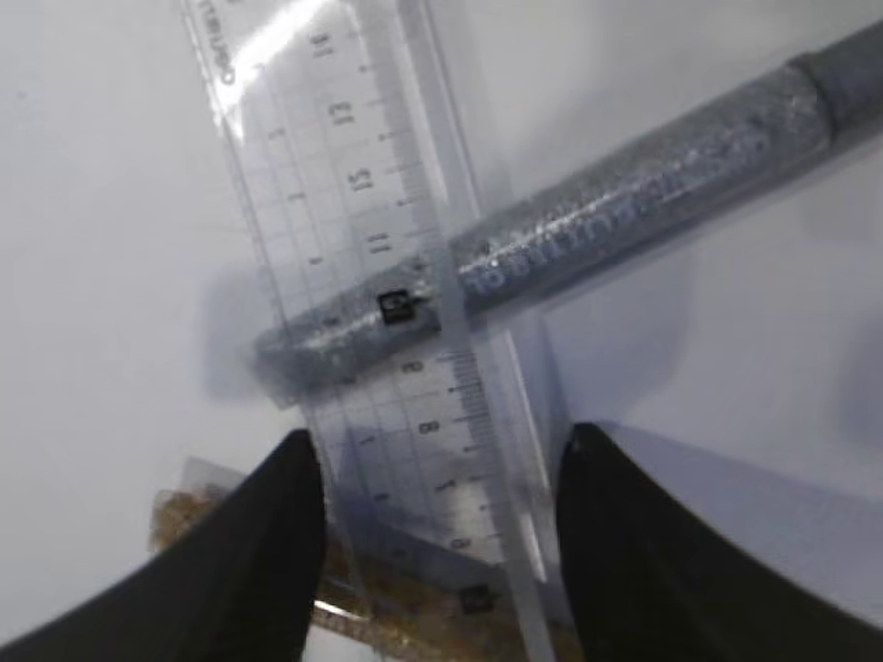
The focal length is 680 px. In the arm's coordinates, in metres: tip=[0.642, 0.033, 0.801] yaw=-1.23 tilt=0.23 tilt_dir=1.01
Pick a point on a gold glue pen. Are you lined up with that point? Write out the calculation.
Gold glue pen: at (346, 595)
Going straight down, the gripper lands at: (438, 447)
Offset right in the image ≈ -0.015 m
Offset up in the image ≈ -0.024 m
Image right, in the arm's axes = (cos(yaw), sin(yaw)) = (cos(-1.23), sin(-1.23)) = (0.334, -0.942)
Image up, in the arm's axes = (-sin(yaw), cos(yaw)) = (0.942, 0.334)
Move = offset right × image right + offset up × image up = -0.015 × (0.334, -0.942) + (-0.024) × (0.942, 0.334) = (-0.028, 0.006) m
Target = tip + move = (0.642, 0.033) + (-0.028, 0.006) = (0.614, 0.039) m
Length of the move = √((-0.028)² + 0.006²) = 0.029 m
Lined up (within 0.02 m)? 0.029 ≥ 0.02, so no
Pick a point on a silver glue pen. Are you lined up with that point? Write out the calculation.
Silver glue pen: at (621, 193)
Going straight down, the gripper lands at: (438, 447)
Offset right in the image ≈ 0.029 m
Offset up in the image ≈ 0.046 m
Image right, in the arm's axes = (cos(yaw), sin(yaw)) = (cos(-1.23), sin(-1.23)) = (0.334, -0.942)
Image up, in the arm's axes = (-sin(yaw), cos(yaw)) = (0.942, 0.334)
Move = offset right × image right + offset up × image up = 0.029 × (0.334, -0.942) + 0.046 × (0.942, 0.334) = (0.053, -0.012) m
Target = tip + move = (0.642, 0.033) + (0.053, -0.012) = (0.695, 0.021) m
Length of the move = √(0.053² + (-0.012)²) = 0.054 m
Lined up (within 0.02 m)? 0.054 ≥ 0.02, so no
